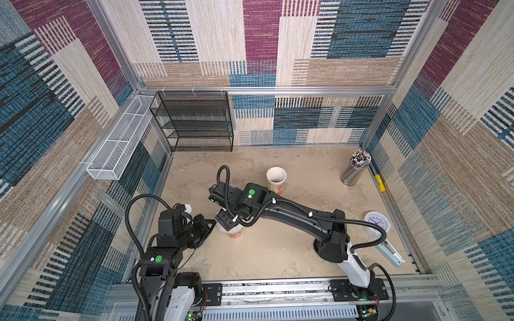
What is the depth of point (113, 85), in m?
0.808
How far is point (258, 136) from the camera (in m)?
1.217
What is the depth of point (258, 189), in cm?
53.6
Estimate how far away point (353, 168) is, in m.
0.964
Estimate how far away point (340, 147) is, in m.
1.249
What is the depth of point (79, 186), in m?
0.612
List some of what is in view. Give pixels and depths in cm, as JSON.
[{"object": "black wire shelf rack", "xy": [191, 121], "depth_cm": 112.5}]
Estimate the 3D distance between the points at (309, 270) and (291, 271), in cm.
7.4
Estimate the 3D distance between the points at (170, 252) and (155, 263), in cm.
3.7
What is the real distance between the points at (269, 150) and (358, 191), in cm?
53.4
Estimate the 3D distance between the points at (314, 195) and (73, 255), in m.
0.944
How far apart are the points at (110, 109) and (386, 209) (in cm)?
127.9
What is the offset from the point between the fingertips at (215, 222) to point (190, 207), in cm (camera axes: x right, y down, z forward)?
-8.0, -5.8, -3.2
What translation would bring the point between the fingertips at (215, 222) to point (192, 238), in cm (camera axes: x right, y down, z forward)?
-4.1, 1.2, -13.1
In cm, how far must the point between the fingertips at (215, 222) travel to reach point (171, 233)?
21.9
